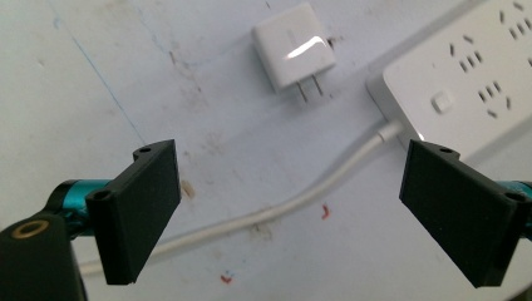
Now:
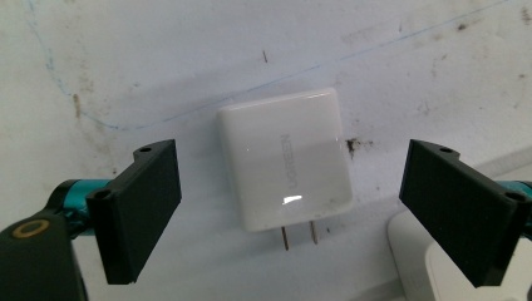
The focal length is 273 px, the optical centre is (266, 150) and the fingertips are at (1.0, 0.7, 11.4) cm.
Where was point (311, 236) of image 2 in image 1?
[318, 90]
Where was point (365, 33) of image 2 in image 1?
out of view
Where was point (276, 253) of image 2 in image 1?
[302, 116]
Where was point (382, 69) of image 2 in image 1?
out of view
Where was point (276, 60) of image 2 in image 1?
[274, 5]
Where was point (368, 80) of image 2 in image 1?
[329, 3]
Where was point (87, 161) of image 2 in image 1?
[183, 87]
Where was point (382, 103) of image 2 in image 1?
[341, 14]
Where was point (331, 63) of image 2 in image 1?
out of view
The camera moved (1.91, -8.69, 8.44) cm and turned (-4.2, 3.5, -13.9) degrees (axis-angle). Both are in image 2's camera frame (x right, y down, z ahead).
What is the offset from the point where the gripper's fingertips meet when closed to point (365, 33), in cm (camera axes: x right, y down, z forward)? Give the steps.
Same point in image 1: out of view, so can't triangulate
Estimated depth ≈ 12.6 cm
Right of the camera = (x - centre x) · depth / focal length = (365 - 266) · 12.6 / 273 = 4.6 cm
Down from the camera = (y - centre y) · depth / focal length = (33 - 150) · 12.6 / 273 = -5.4 cm
Offset = (right, down, depth) - fingertips = (4.6, -5.4, 12.6) - (1.0, 0.7, 11.4) = (3.6, -6.1, 1.2) cm
Between the fingers? no
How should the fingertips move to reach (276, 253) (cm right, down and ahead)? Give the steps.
Same point in image 1: (302, 116)
Lens distortion: small
Without the rotation = (302, 116) rotated by (4.2, -3.5, 13.9) degrees = (295, 104)
Disparity in y = 104 - 253 = -149 px
Pixels from centre = 104 - 150 = -46 px
Depth = (focal length · move down - pixels from centre · move ahead) / disparity = (273 · (-8.69) - (-46) · 8.44) / (-149) = (-2372.37 - (-388.24)) / (-149) = -1984.13 / (-149) = 13.3 cm
Right of the camera = (x - centre x) · depth / focal length = (276 - 266) · 13.3 / 273 = 0.5 cm
Down from the camera = (y - centre y) · depth / focal length = (253 - 150) · 13.3 / 273 = 5.0 cm
Offset = (right, down, depth) - fingertips = (0.5, 5.0, 13.3) - (1.0, 0.7, 11.4) = (-0.5, 4.3, 1.9) cm
Between the fingers? no
